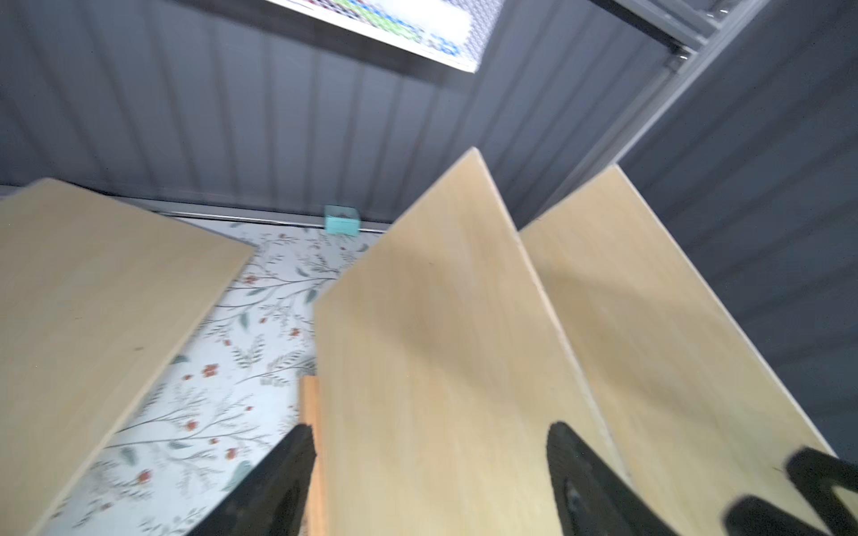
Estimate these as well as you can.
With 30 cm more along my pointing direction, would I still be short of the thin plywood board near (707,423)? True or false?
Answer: false
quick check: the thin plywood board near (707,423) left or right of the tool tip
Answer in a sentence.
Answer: The thin plywood board near (707,423) lies to the gripper's right.
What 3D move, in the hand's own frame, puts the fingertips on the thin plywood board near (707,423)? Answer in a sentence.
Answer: In gripper coordinates, the offset from the fingertips to the thin plywood board near (707,423) is 24.8 cm right, 14.8 cm down and 11.7 cm forward.
